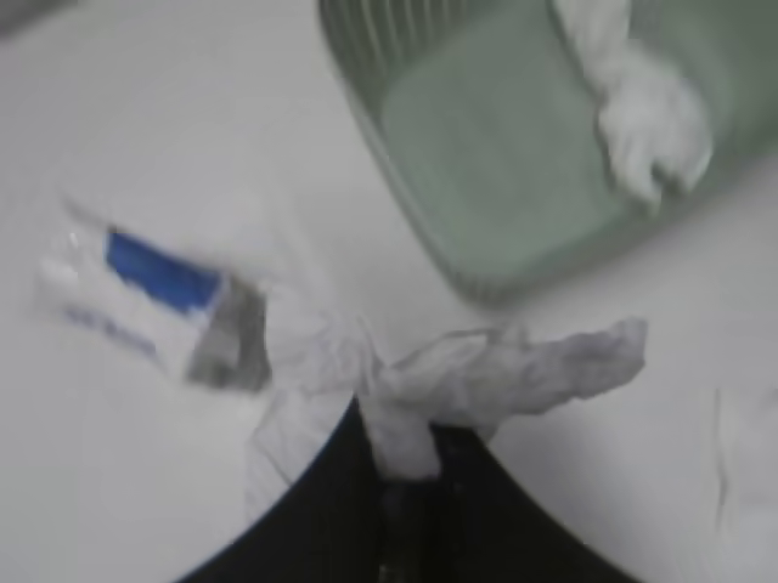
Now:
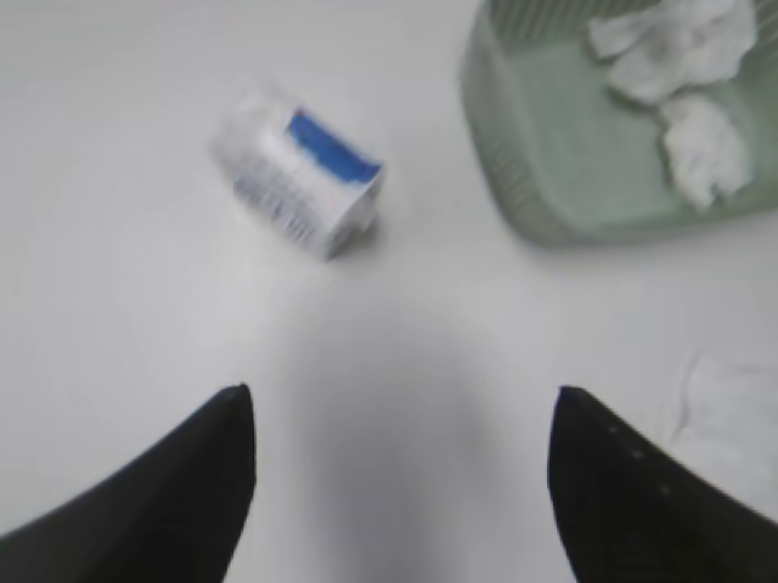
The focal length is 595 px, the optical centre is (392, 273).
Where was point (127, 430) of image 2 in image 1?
out of view
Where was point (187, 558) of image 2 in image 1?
on the gripper
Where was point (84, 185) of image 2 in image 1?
[7, 347]
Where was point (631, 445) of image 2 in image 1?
on the gripper
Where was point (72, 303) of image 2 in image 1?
[16, 477]
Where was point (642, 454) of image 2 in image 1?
on the gripper
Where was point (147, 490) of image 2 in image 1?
on the gripper
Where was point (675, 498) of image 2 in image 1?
on the gripper
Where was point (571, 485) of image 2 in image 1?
on the gripper
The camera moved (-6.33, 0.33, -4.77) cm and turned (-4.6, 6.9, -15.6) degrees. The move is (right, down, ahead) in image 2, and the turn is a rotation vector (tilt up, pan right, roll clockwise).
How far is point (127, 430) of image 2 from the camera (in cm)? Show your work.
Match in image 1: out of view, so can't triangulate
Depth by eye ≈ 31.6 cm
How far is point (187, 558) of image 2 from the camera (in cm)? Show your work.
Match in image 1: it moves with the camera, so can't triangulate
Depth by eye ≈ 8.5 cm
